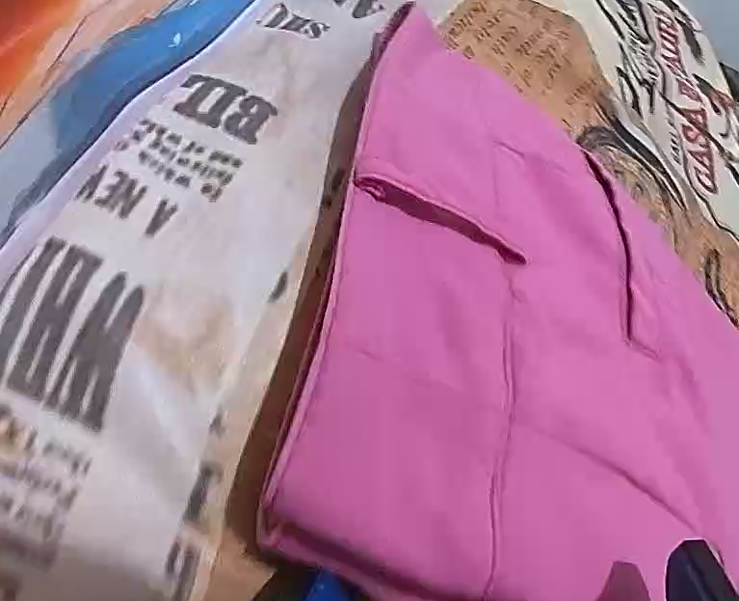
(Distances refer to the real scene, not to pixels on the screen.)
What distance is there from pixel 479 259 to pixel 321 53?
101 millimetres

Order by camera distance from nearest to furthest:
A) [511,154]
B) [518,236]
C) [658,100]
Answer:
1. [518,236]
2. [511,154]
3. [658,100]

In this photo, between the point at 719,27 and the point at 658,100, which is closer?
the point at 658,100

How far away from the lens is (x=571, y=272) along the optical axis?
6.34 inches

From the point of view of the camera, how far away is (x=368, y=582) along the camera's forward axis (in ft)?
0.316

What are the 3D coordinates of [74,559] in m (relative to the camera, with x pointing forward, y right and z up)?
(0.084, -0.052, -0.039)

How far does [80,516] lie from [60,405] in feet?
0.068

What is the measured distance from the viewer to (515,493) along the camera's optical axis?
110 mm

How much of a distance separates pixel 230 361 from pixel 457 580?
6.0 centimetres

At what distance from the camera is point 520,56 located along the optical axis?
276mm

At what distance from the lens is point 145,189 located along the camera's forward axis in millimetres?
127

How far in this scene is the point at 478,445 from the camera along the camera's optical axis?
11.1 cm

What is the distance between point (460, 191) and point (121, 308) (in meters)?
0.086

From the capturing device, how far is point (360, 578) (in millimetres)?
96

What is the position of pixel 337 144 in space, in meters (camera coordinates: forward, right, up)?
(0.167, -0.010, 0.045)

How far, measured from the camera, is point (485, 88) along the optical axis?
0.194 metres

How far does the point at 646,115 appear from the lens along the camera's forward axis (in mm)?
423

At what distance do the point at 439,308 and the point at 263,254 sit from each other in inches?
1.64

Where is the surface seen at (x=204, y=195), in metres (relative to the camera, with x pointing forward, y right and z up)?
(0.133, -0.039, 0.025)

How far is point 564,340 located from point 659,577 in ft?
0.210

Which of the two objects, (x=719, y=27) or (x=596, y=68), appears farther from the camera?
(x=719, y=27)

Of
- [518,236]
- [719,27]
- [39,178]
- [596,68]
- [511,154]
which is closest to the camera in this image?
[39,178]

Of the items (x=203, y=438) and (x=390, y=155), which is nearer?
(x=203, y=438)
